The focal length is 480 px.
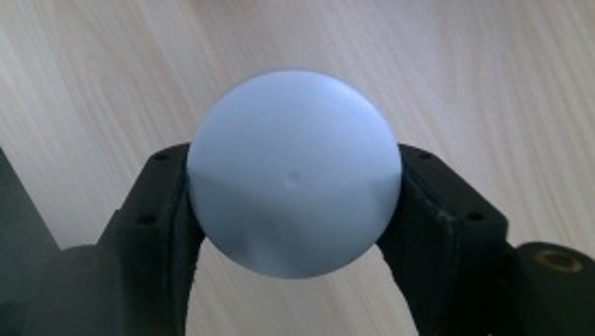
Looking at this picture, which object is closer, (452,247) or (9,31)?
(452,247)

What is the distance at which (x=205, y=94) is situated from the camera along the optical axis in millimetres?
258

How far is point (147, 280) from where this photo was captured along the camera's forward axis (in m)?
0.07

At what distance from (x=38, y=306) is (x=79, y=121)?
220mm

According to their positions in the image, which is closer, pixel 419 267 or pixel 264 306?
pixel 419 267

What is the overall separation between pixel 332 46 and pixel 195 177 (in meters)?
0.19

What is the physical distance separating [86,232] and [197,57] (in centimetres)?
12.3

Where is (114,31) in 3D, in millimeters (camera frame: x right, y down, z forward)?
(-99, -74, 245)

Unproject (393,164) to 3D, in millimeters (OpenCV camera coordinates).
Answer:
(18, -1, 91)

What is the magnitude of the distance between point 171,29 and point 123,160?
79 millimetres

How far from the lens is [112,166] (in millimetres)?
263

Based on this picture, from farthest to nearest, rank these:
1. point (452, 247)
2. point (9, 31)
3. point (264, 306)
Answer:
point (264, 306), point (9, 31), point (452, 247)

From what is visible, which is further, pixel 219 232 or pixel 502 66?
pixel 502 66

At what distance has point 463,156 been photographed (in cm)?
27.9

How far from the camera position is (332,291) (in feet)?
0.96

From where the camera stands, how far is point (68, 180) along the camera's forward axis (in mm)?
262

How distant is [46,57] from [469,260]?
0.809 feet

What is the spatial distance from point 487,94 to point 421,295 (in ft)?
0.70

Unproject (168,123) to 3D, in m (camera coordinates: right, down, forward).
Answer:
(-0.072, -0.025, 0.260)

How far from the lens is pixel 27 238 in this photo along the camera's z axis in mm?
332

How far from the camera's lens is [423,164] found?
0.10 m

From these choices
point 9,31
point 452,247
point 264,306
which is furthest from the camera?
point 264,306

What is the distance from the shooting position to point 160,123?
0.850 feet
